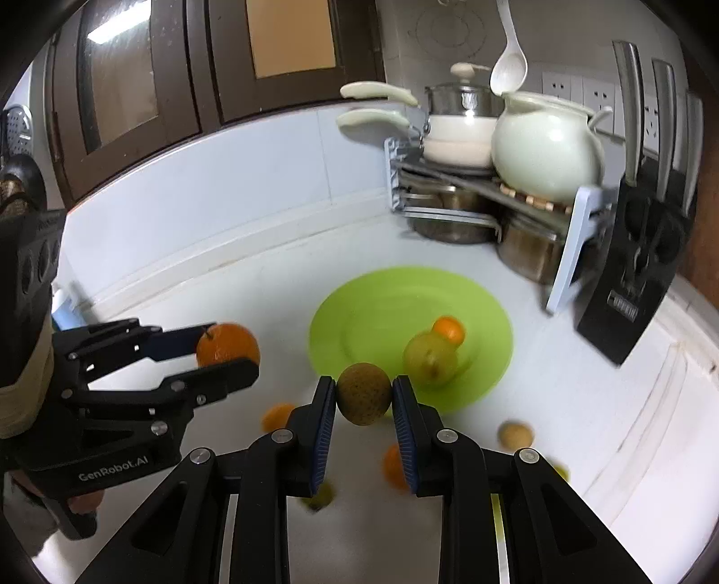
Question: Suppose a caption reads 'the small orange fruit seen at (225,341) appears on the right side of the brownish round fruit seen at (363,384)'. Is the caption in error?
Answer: yes

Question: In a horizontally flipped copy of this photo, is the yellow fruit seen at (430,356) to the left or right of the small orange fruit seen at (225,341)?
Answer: left

